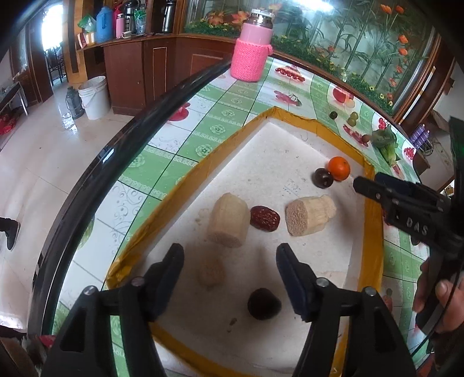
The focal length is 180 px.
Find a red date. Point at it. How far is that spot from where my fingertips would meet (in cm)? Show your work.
Where the fingertips would meet: at (228, 246), depth ≈ 13.1 cm
Red date: at (264, 219), depth ≈ 15.0 cm
Ahead = object depth - fingertip depth = 15.0 - 13.1 = 1.9 cm
Right of the fingertips ≈ 3.1 cm
Down from the fingertips ≈ -1.8 cm
Total distance = sqrt(ahead^2 + right^2 + down^2) = sqrt(1.9^2 + 3.1^2 + (-1.8)^2) = 4.1 cm
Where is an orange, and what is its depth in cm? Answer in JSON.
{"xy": [339, 168], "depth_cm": 20.6}
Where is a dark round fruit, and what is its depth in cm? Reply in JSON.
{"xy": [264, 305], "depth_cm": 11.1}
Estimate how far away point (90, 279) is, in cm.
10.7
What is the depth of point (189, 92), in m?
0.261
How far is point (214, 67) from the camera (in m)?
0.355
